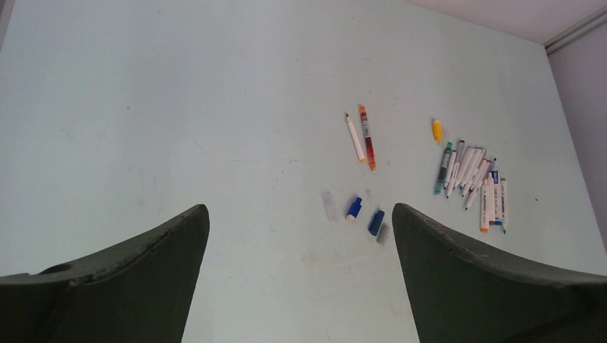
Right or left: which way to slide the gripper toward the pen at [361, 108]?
Right, as far as I can tell.

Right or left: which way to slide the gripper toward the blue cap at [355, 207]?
Right, as far as I can tell.

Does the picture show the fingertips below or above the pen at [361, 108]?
The fingertips appear below the pen at [361, 108] in the picture.

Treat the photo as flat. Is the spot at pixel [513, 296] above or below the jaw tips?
In the photo, the spot at pixel [513, 296] is below the jaw tips.

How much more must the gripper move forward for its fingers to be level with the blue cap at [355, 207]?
That'd be 6.9 in.

